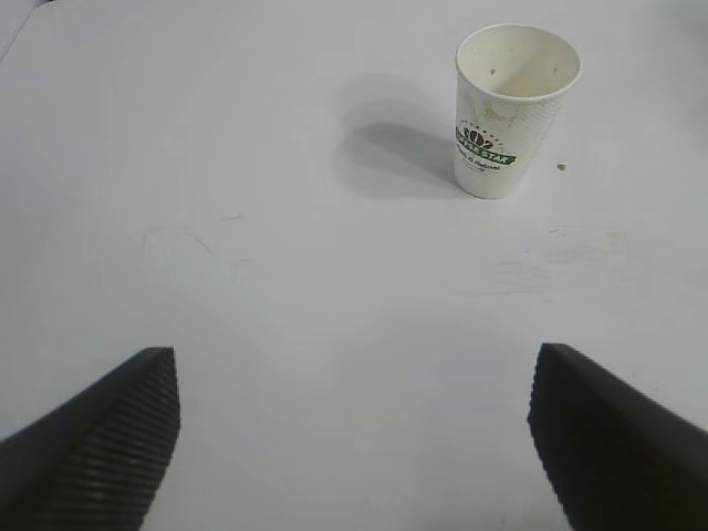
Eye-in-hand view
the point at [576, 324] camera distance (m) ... 0.41
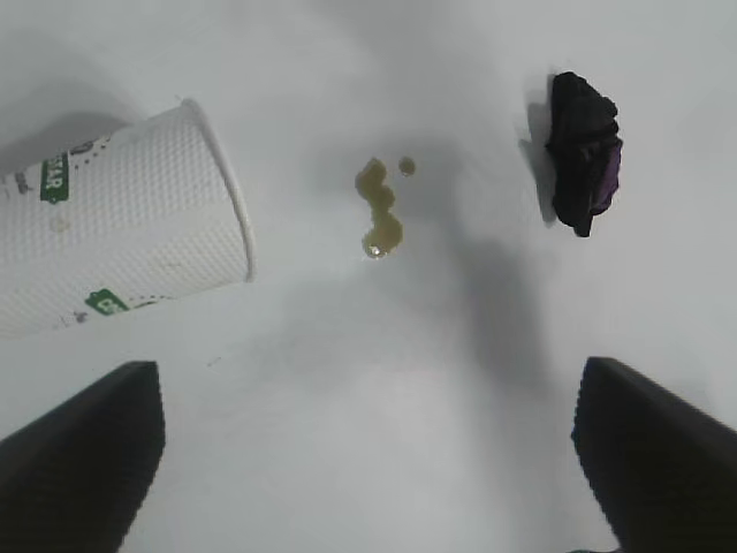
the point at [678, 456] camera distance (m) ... 0.09
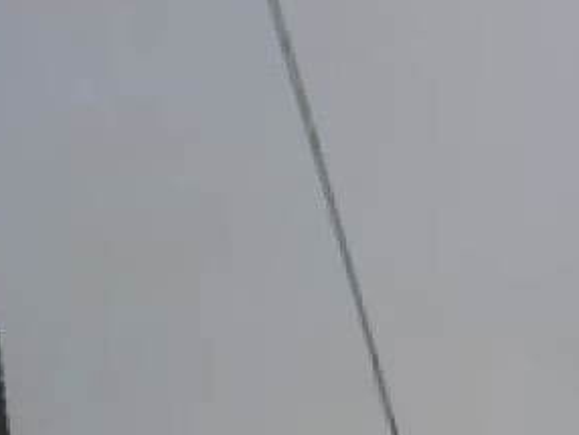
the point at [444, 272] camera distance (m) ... 0.57
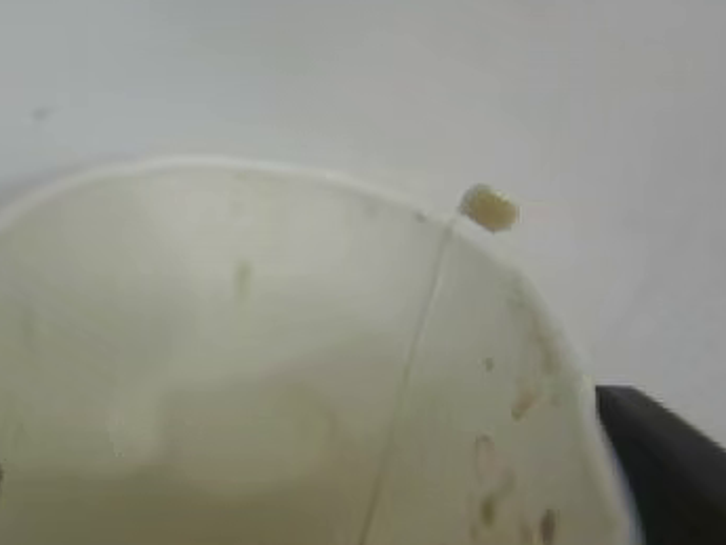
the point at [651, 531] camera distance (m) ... 0.11
